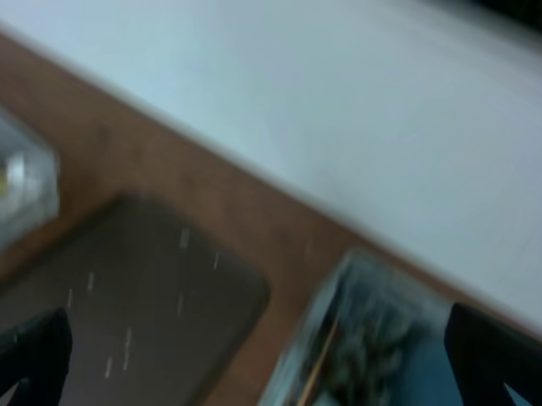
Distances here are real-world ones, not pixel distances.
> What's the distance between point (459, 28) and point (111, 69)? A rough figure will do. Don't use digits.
twenty-four inches
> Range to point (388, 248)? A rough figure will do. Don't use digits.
twenty-seven inches
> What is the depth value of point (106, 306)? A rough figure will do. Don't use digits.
nineteen inches
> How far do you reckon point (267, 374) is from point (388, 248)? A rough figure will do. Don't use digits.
thirteen inches
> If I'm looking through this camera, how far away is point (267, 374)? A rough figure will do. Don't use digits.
twenty inches
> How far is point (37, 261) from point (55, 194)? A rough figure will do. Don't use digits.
four inches
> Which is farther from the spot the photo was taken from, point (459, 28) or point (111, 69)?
point (111, 69)
